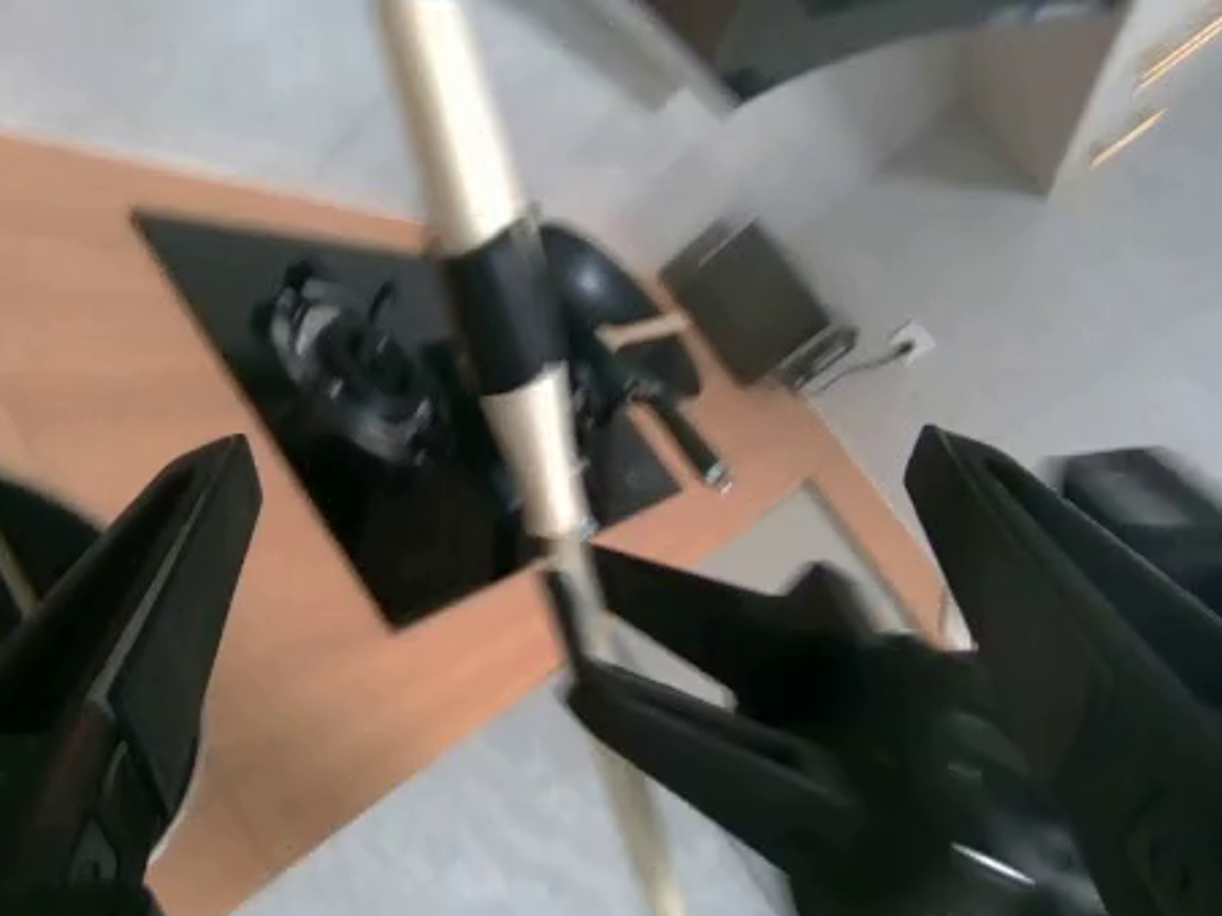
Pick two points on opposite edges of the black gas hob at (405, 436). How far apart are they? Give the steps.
Real span ≈ 39.5 cm
Edge pixels: (277, 236), (496, 579)
Span in the image = √((496 − 277)² + (579 − 236)²) = 407 px
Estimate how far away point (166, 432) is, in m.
0.59
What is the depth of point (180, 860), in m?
0.43
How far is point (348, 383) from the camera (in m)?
0.79
